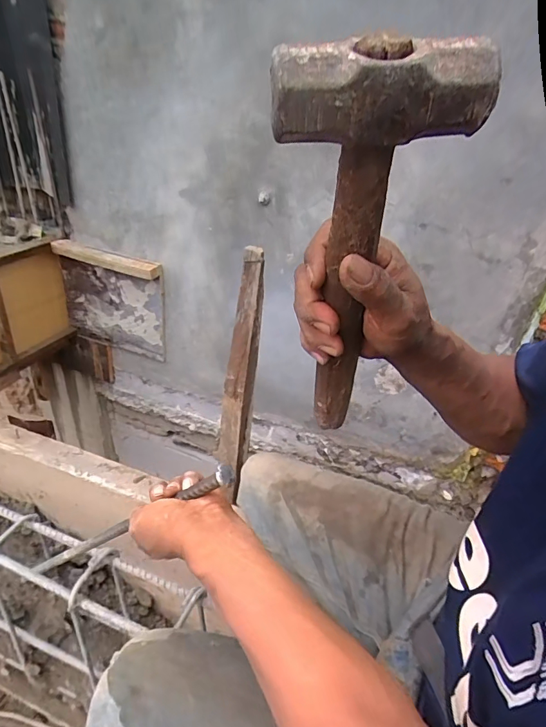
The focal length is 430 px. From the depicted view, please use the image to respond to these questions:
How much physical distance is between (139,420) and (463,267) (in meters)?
1.46

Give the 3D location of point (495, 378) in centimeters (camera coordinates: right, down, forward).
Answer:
(20.4, 1.4, 39.0)

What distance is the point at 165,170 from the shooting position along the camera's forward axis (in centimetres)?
126.6

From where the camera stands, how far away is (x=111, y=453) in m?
2.04

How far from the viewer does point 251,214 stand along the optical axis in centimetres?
122.2

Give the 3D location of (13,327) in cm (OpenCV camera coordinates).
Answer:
(-88.5, -12.4, 145.2)

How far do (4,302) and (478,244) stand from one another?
1.43 m

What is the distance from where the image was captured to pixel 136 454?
2.04 metres

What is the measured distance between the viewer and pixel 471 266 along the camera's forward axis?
3.610 ft

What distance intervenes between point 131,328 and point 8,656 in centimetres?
107.4

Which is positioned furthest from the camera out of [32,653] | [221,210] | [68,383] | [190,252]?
[68,383]

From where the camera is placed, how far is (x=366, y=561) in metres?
0.49

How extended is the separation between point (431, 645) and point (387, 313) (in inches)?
11.17

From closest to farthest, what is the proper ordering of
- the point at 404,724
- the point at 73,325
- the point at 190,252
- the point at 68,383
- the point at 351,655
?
the point at 404,724 < the point at 351,655 < the point at 190,252 < the point at 73,325 < the point at 68,383

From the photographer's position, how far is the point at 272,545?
1.882 ft

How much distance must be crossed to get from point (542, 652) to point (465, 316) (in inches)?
43.57

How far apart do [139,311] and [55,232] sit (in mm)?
415

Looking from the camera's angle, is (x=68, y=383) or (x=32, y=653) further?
(x=68, y=383)

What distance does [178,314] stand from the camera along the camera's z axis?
1493mm

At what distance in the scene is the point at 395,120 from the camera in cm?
19.1

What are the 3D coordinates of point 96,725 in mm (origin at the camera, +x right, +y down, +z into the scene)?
(-170, 349, 410)

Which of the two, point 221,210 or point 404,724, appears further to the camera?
point 221,210

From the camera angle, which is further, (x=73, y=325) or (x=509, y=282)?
(x=73, y=325)
